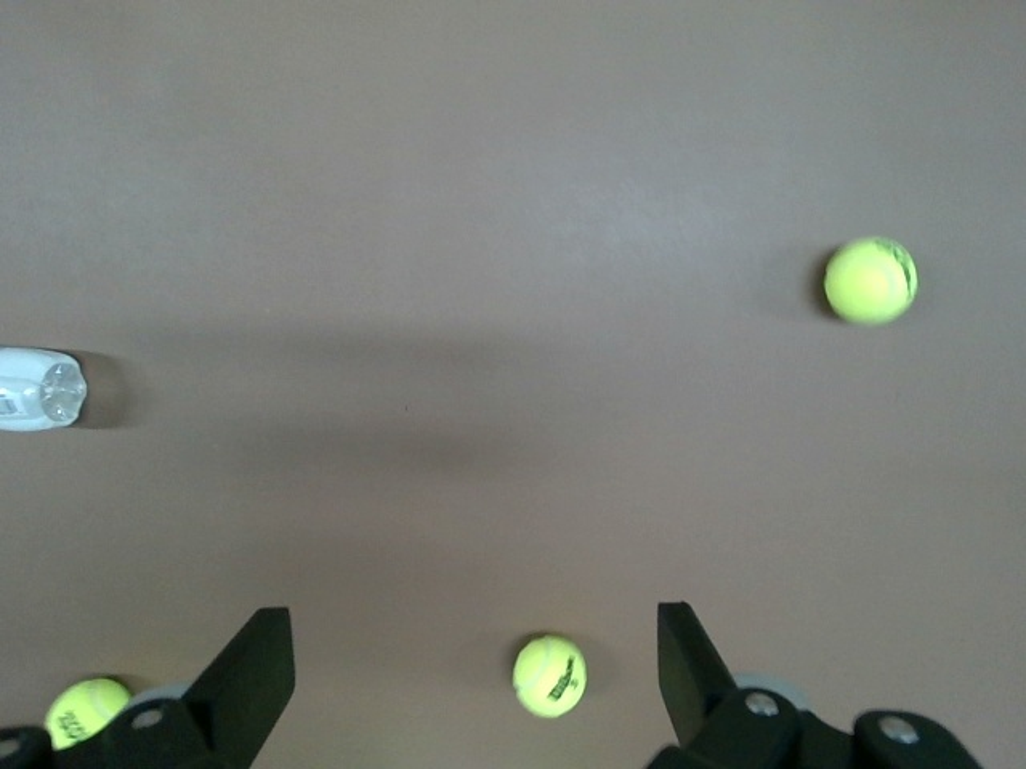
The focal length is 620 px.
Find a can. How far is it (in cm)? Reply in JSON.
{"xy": [40, 390], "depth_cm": 52.0}
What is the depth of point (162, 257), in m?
0.562
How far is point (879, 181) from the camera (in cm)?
52.8
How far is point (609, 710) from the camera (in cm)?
63.5
